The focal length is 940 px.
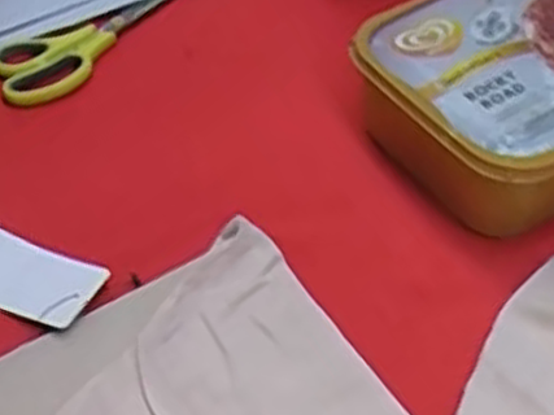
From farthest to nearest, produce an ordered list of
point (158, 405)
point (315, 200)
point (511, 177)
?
point (315, 200)
point (511, 177)
point (158, 405)

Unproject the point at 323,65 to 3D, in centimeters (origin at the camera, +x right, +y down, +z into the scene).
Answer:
(3.6, -11.0, 73.2)

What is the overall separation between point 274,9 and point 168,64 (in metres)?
0.11

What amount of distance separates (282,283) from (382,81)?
0.14 metres

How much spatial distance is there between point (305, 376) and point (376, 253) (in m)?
0.10

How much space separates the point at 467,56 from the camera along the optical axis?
587 mm

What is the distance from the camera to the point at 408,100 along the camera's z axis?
1.827 feet

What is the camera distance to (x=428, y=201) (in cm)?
59.2

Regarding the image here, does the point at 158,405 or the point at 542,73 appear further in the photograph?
the point at 542,73

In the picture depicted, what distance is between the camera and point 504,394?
0.48 m

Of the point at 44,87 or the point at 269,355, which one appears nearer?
the point at 269,355

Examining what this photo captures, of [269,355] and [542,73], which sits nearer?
[269,355]

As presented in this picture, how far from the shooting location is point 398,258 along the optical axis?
0.56 m

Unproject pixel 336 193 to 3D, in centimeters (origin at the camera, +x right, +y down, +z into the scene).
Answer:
(3.8, -0.9, 60.1)

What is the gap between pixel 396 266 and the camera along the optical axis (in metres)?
0.56

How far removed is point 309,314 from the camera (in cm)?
52.5

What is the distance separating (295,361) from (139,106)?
0.801 feet

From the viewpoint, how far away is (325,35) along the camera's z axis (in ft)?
2.43

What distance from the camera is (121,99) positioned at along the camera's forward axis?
0.67m

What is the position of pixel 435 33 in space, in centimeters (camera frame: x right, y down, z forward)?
(10.1, -11.1, 60.2)

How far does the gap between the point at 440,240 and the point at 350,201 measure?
6.2 centimetres

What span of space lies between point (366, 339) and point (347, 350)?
1.4 cm

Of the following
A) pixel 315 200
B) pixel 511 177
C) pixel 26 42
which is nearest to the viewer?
pixel 511 177
